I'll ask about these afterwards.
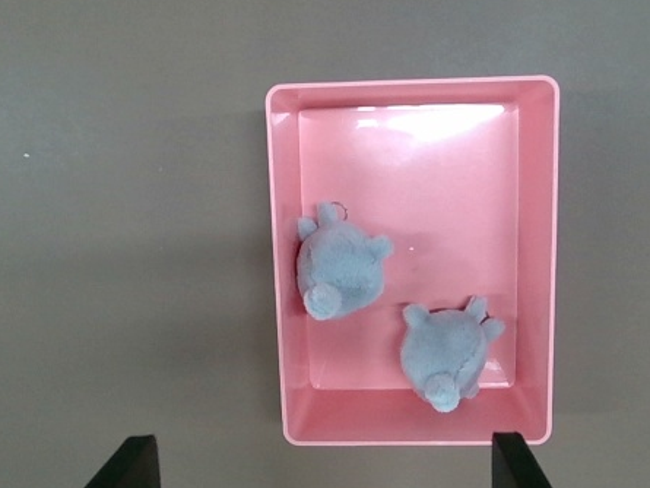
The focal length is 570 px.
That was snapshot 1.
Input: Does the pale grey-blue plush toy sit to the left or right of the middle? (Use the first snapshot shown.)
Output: right
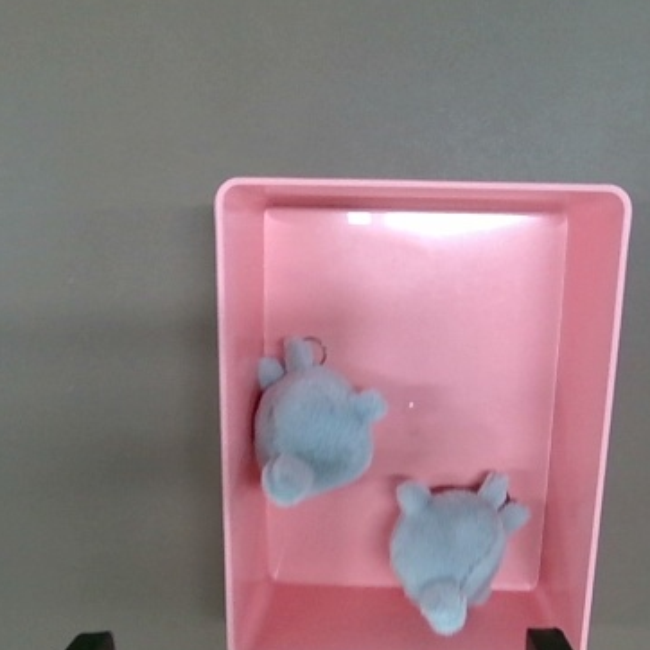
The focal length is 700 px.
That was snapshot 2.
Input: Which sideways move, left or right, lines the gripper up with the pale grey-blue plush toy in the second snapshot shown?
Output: right
